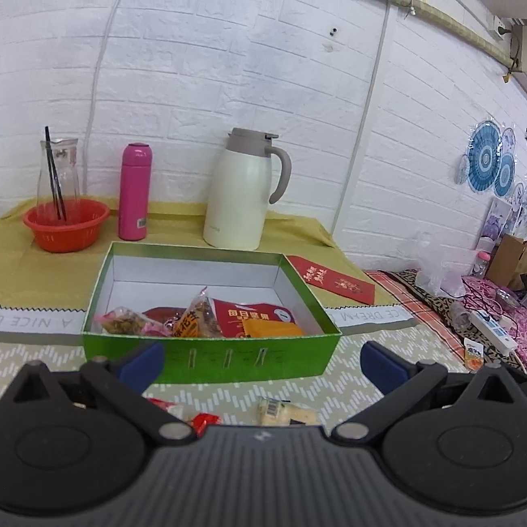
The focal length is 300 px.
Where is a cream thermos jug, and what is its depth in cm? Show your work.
Location: (240, 195)
Edge pixels: (210, 182), (279, 199)
Apparent size = √((279 - 210)² + (199 - 182)²) = 71 px
Actual size ≈ 15.0 cm
Distance = focal length × actual size / apparent size = 300 × 15.0 / 71 = 63.4 cm
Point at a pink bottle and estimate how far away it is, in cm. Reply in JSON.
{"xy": [134, 191], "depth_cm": 54.2}
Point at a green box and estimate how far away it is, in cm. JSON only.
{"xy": [211, 357], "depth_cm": 29.0}
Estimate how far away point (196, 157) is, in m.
0.635
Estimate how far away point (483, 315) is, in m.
0.723
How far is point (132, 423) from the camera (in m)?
0.062
